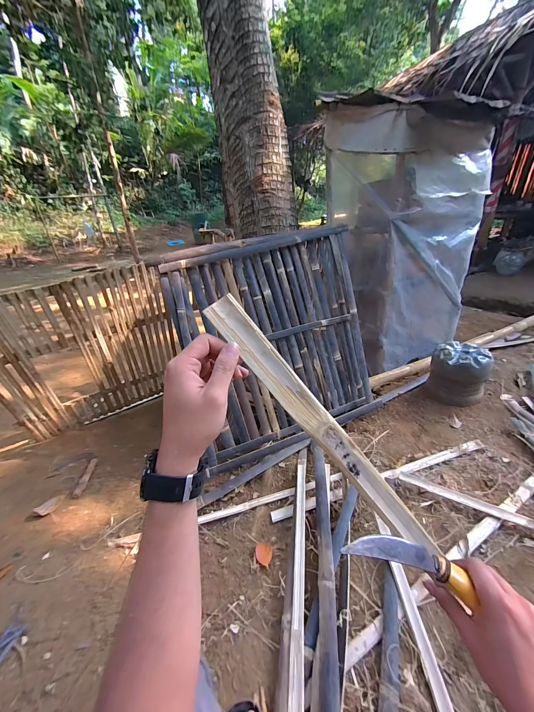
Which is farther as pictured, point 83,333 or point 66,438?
point 66,438

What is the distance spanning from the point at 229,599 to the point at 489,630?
722 mm

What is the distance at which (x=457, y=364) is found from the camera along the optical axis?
49.73 inches

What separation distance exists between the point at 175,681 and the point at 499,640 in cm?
30.5

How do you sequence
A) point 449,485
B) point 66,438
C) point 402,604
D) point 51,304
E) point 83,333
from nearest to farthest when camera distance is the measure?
1. point 402,604
2. point 449,485
3. point 51,304
4. point 83,333
5. point 66,438

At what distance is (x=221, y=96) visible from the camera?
1.220 metres

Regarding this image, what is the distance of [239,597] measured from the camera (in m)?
0.775

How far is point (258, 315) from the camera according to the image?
1.265 meters

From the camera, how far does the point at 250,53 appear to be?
113.4cm

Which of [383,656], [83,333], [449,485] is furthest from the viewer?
[83,333]

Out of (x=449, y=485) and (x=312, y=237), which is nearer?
(x=449, y=485)

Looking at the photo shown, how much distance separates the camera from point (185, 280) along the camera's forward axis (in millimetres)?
1179

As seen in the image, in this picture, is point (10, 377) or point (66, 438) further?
point (66, 438)

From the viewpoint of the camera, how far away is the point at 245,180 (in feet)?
4.103

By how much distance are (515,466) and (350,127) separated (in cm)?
174.6

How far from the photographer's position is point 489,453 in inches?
42.79

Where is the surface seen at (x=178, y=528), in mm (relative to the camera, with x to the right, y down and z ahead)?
(-79, 154, 248)

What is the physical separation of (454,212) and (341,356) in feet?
3.505

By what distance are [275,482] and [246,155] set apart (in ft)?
4.582

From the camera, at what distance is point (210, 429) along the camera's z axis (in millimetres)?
252

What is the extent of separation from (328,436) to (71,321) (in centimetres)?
137.6

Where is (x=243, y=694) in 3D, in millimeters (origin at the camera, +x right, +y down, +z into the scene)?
(-52, 740, 607)

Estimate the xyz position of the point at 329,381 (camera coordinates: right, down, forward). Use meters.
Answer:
(0.307, 0.123, 1.353)
